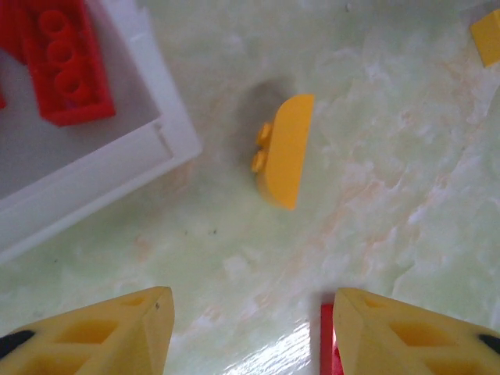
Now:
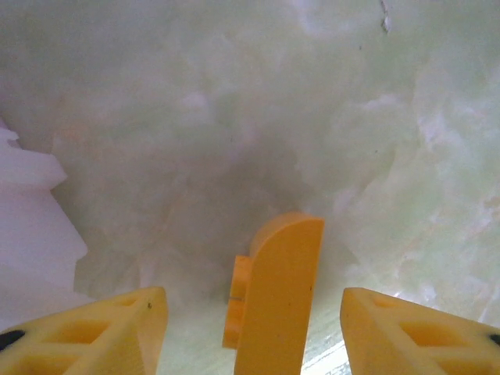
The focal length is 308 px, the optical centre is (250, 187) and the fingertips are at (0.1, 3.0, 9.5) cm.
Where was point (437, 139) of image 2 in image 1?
[376, 76]
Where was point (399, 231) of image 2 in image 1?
[353, 128]
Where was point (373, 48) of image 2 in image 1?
[340, 20]
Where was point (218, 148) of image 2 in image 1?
[248, 70]
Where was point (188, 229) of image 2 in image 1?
[228, 117]
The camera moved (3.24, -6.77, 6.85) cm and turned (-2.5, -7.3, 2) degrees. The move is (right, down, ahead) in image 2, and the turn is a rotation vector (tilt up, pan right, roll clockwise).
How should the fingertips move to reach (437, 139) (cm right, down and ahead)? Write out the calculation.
In image 1: (376, 76)
Lens distortion: small
Without the rotation = (376, 76) rotated by (2.5, 7.3, -2) degrees = (423, 47)
Shift in y = 47 - 139 = -92 px
Pixels from centre = 47 - 187 = -140 px
Depth = (focal length * move down - pixels from centre * move ahead) / shift = (308 * (-6.77) - (-140) * 6.85) / (-92) = (-2085.16 - (-959)) / (-92) = -1126.16 / (-92) = 12.2 cm
Right of the camera = (x - centre x) * depth / focal length = (437 - 250) * 12.2 / 308 = 7.4 cm
Down from the camera = (y - centre y) * depth / focal length = (139 - 187) * 12.2 / 308 = -1.9 cm
Offset = (right, down, depth) - fingertips = (7.4, -1.9, 12.2) - (0.1, 3.0, 9.5) = (7.3, -4.9, 2.7) cm
Would the fingertips close on that exact spot? no
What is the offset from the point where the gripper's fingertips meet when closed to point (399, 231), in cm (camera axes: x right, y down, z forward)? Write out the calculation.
In image 1: (353, 128)
Lens distortion: small
Without the rotation = (353, 128) rotated by (2.5, 7.3, -2) degrees = (398, 106)
Shift in y = 106 - 231 = -125 px
Pixels from centre = 106 - 187 = -81 px
Depth = (focal length * move down - pixels from centre * move ahead) / shift = (308 * (-6.77) - (-81) * 6.85) / (-125) = (-2085.16 - (-554.85)) / (-125) = -1530.31 / (-125) = 12.2 cm
Right of the camera = (x - centre x) * depth / focal length = (399 - 250) * 12.2 / 308 = 5.9 cm
Down from the camera = (y - centre y) * depth / focal length = (231 - 187) * 12.2 / 308 = 1.7 cm
Offset = (right, down, depth) - fingertips = (5.9, 1.7, 12.2) - (0.1, 3.0, 9.5) = (5.8, -1.3, 2.7) cm
Would the fingertips close on that exact spot? no
